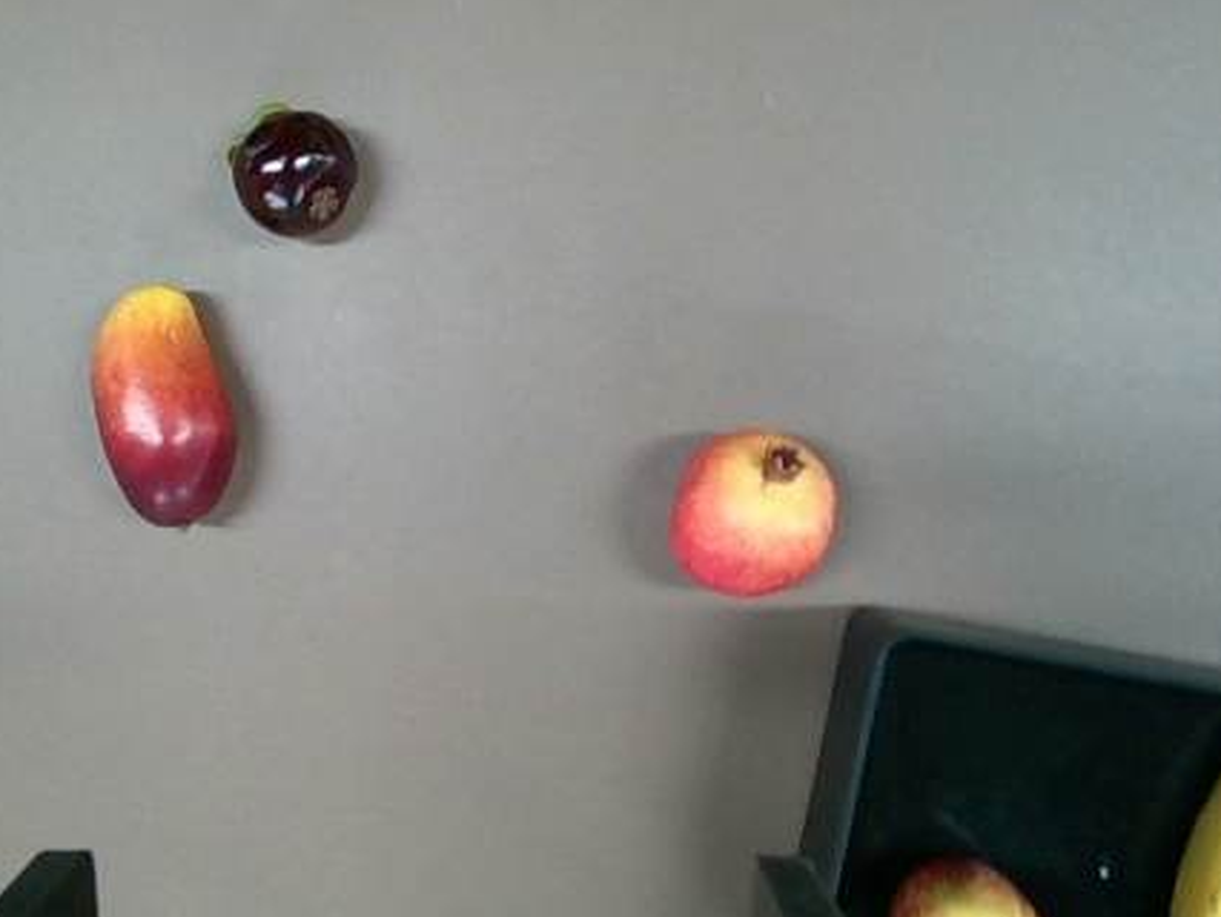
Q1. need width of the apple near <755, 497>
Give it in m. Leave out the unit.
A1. 0.072

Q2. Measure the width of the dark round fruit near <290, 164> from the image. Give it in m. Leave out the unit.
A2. 0.058

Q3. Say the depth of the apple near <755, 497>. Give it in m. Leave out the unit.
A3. 0.496

